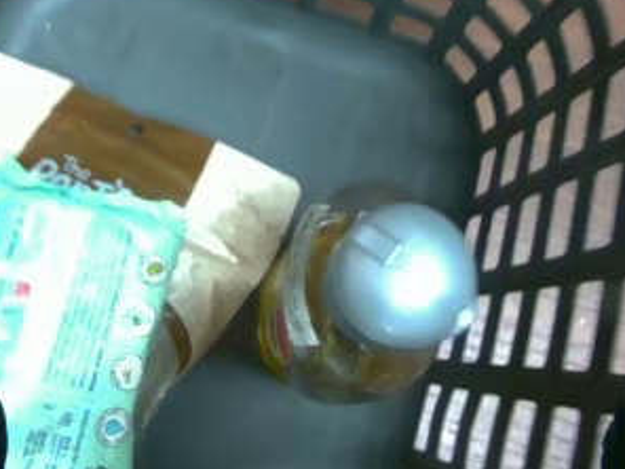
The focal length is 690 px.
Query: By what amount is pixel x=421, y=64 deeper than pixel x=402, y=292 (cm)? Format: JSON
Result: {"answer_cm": 17.9}
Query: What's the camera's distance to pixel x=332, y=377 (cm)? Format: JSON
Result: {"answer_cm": 18.2}
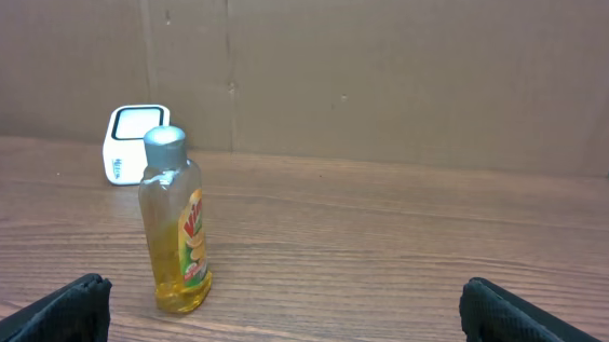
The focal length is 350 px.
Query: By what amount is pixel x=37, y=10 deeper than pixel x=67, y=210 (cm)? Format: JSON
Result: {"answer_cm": 11.9}
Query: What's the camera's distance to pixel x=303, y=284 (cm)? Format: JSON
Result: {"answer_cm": 35.4}
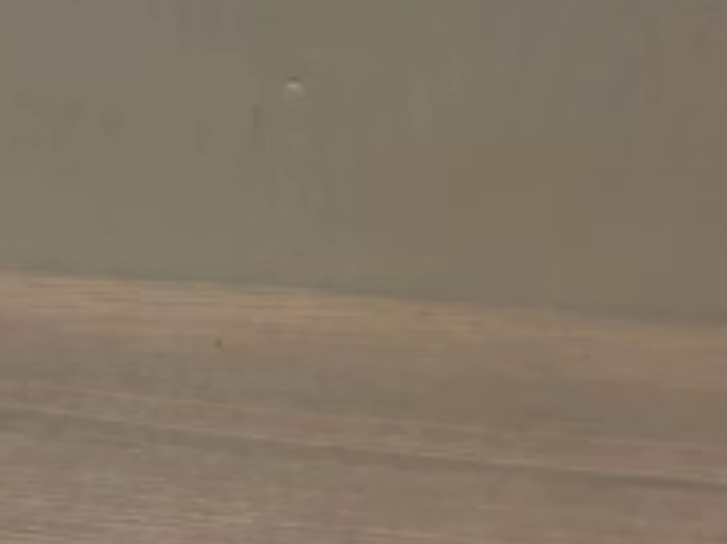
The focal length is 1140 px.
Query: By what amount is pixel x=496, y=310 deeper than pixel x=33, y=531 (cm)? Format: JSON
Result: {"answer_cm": 23.9}
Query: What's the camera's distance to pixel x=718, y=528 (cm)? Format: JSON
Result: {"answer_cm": 47.7}
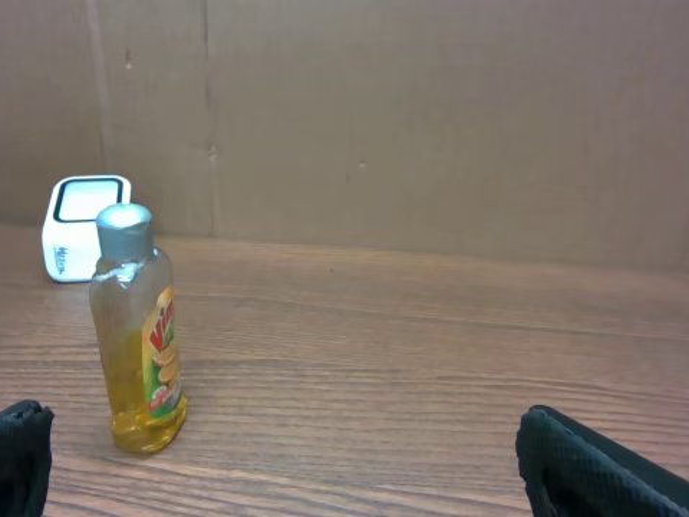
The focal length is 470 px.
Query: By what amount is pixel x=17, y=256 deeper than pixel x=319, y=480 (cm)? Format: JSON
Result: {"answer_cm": 23.6}
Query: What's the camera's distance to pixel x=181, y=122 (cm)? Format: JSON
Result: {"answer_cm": 56.9}
